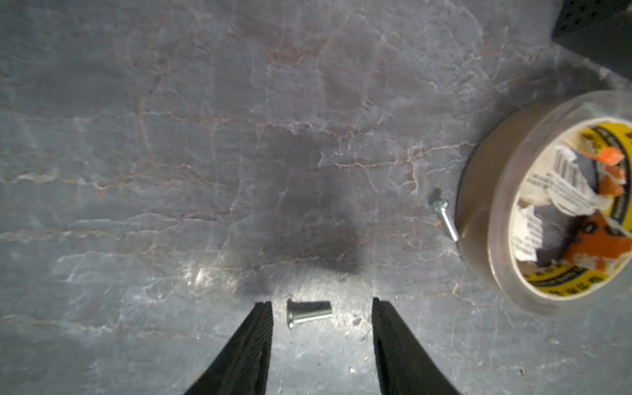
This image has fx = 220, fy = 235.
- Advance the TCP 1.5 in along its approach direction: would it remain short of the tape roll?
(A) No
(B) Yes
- A
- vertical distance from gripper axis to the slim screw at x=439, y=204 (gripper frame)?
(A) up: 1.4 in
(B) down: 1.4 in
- A
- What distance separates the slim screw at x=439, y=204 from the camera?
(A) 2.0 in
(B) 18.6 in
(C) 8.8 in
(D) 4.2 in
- D
